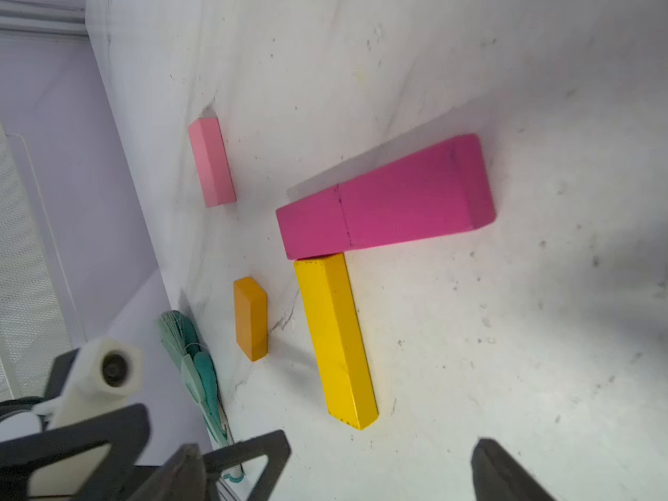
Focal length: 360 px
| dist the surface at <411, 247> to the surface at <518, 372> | 6.0 centimetres |
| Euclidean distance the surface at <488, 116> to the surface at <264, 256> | 19.3 centimetres |
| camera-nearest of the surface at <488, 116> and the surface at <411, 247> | the surface at <488, 116> |
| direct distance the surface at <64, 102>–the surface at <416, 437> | 68.5 centimetres |
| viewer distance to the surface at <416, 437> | 18.4 centimetres |
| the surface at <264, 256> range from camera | 27.4 centimetres |
